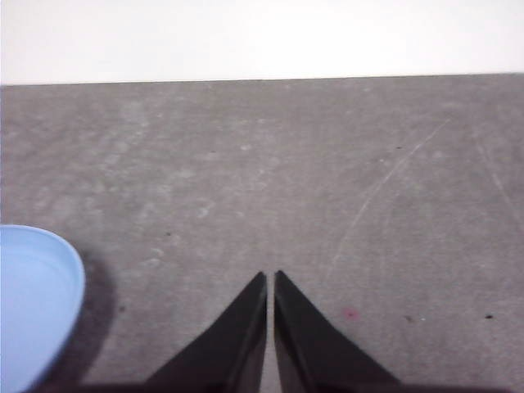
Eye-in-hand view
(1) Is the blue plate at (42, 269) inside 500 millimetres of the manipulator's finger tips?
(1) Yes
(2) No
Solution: (1) Yes
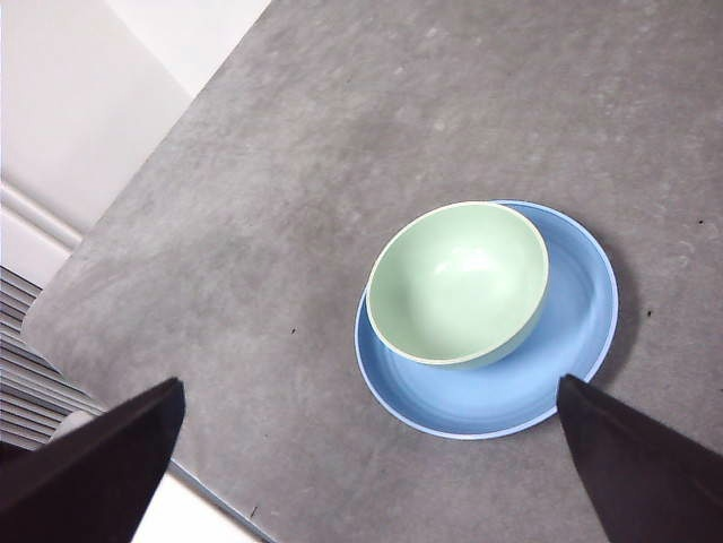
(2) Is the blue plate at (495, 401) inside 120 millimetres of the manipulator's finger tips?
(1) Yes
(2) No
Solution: (2) No
